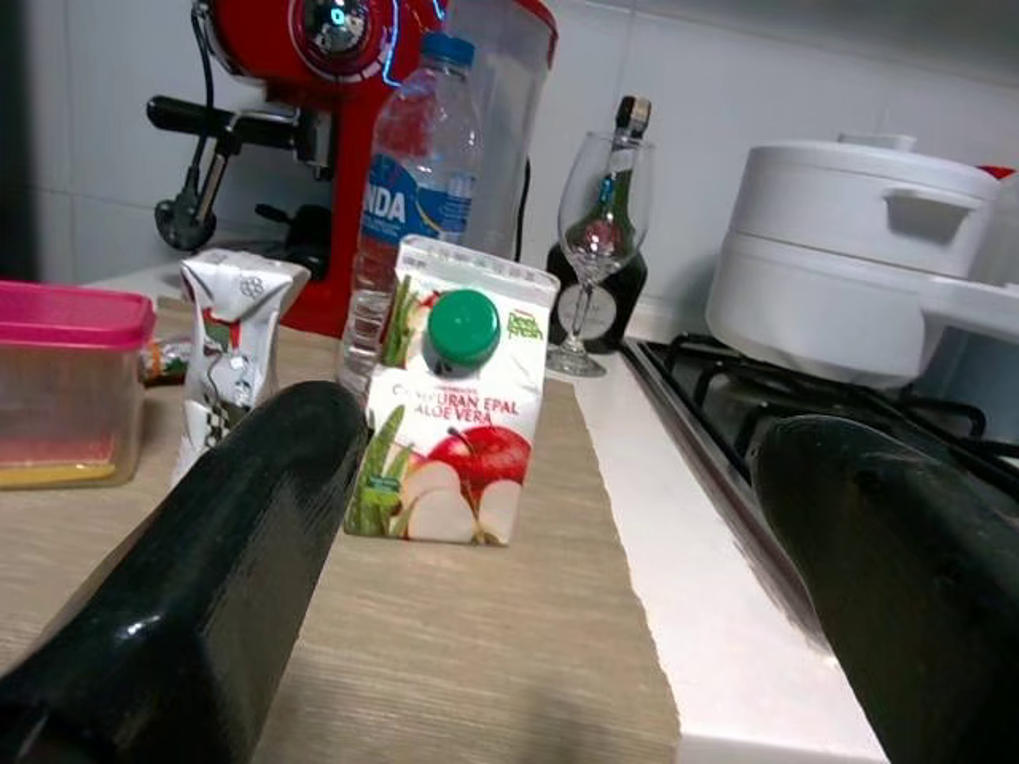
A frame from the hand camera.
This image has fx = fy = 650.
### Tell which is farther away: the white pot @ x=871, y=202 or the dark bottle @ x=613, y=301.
The dark bottle

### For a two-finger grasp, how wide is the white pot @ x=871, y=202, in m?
0.080 metres

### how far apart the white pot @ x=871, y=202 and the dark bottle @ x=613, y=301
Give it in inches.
9.0 inches

